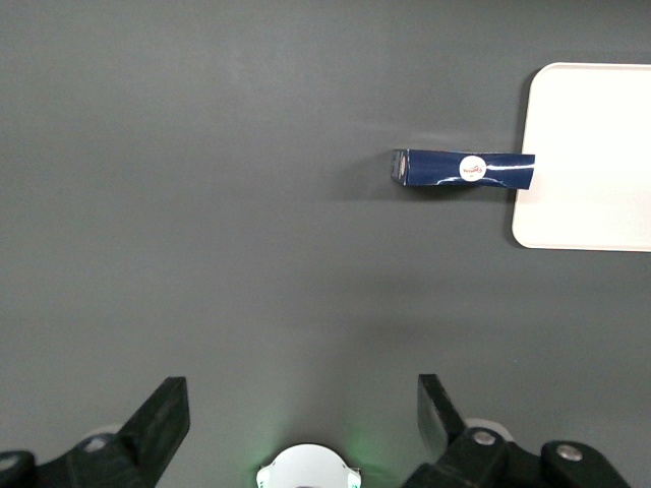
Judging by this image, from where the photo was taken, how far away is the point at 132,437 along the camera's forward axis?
11.2 cm

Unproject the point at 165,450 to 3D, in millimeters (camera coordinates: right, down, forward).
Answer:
(-54, 67, 129)

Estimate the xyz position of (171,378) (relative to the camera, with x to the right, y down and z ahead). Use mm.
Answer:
(-59, 48, 147)

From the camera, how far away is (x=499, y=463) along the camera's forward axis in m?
0.094

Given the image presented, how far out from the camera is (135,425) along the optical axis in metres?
0.116

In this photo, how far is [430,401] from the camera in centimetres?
12.7

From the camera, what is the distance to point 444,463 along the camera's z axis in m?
0.089

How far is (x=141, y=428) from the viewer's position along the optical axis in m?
0.115

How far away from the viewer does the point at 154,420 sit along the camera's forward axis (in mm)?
122

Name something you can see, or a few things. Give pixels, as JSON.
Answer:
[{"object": "tray", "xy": [590, 153]}]

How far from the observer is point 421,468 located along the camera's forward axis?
0.286 feet
